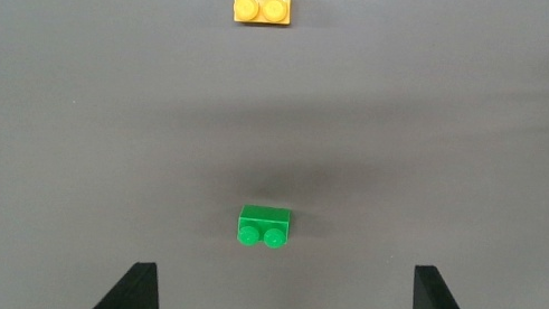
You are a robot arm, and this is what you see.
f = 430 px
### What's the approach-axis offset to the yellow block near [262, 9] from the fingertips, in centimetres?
33.1 cm in the pointing direction.

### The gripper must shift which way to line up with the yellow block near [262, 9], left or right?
Hmm, left.

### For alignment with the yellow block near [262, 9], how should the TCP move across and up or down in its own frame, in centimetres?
The gripper should go 4.9 cm left and 14.5 cm up.

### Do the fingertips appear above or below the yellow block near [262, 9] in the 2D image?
The fingertips appear below the yellow block near [262, 9] in the 2D image.

